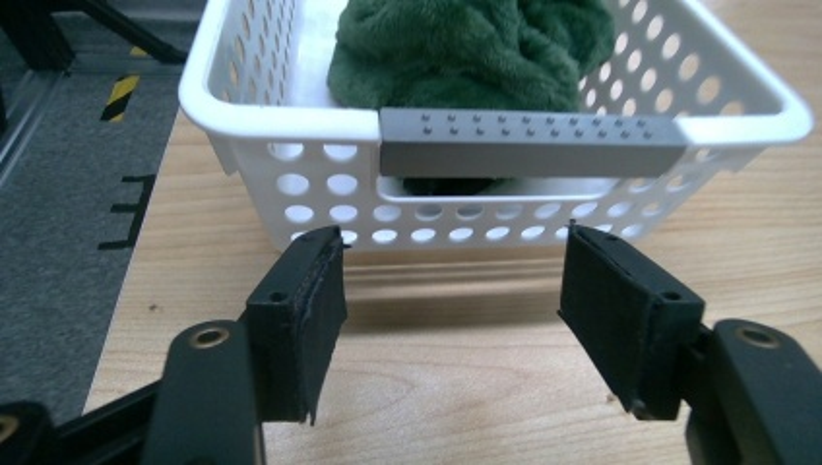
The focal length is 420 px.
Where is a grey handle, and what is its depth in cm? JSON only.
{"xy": [441, 142], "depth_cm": 10.2}
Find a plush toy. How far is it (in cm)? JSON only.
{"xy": [429, 53], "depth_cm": 16.6}
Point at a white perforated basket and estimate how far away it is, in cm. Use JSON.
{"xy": [683, 74], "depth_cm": 16.0}
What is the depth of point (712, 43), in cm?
14.8
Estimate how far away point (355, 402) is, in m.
0.139
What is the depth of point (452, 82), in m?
0.162
